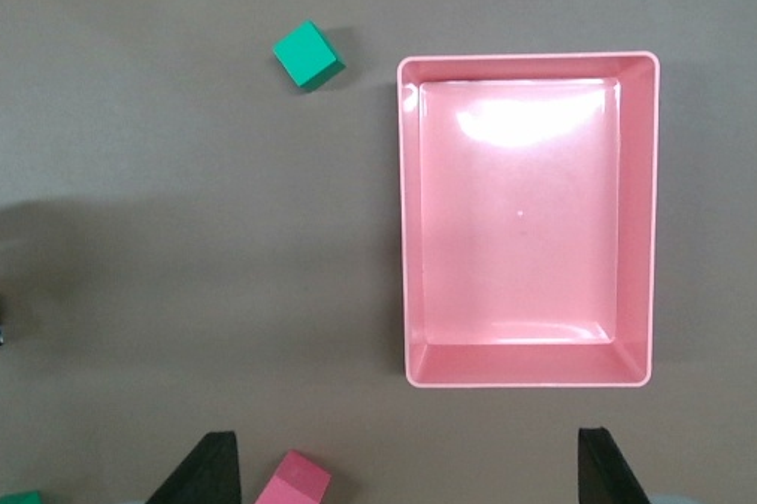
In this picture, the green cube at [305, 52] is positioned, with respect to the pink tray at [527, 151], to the left.
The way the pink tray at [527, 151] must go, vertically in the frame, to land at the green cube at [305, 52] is up.
